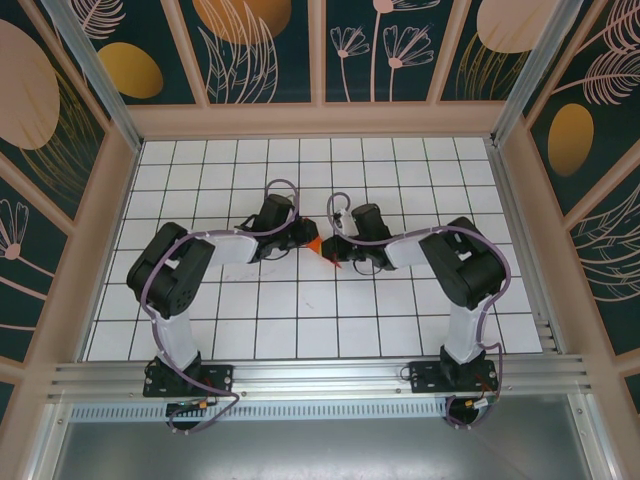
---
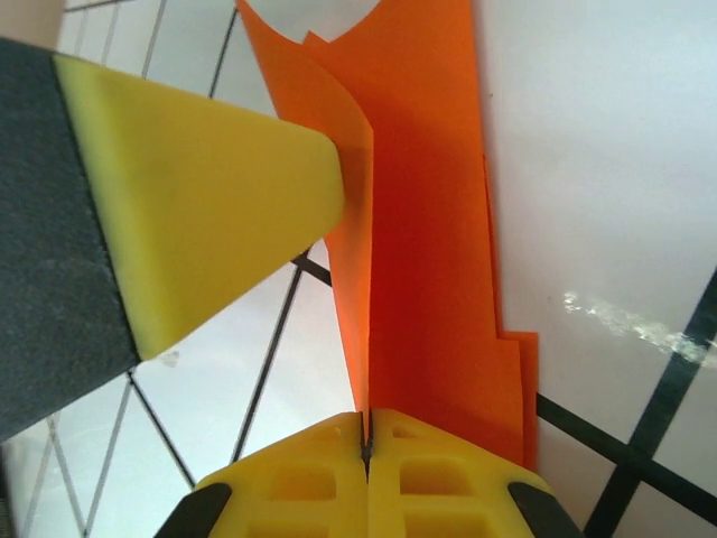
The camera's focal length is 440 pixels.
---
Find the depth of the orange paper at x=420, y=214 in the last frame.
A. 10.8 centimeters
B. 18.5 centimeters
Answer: A. 10.8 centimeters
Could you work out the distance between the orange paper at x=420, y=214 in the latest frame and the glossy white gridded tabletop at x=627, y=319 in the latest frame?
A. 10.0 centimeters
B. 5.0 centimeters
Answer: B. 5.0 centimeters
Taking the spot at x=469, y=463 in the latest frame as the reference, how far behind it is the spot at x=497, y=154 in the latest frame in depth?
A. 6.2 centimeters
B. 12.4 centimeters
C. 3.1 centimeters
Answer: C. 3.1 centimeters
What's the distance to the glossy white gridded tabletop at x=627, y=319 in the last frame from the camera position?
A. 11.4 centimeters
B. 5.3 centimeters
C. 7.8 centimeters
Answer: C. 7.8 centimeters
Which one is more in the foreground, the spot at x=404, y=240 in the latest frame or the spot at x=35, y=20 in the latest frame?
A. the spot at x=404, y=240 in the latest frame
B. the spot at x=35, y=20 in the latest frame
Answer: A. the spot at x=404, y=240 in the latest frame
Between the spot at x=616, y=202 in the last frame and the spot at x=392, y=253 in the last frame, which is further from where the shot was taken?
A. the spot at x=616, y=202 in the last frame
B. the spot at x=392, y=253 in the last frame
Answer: B. the spot at x=392, y=253 in the last frame
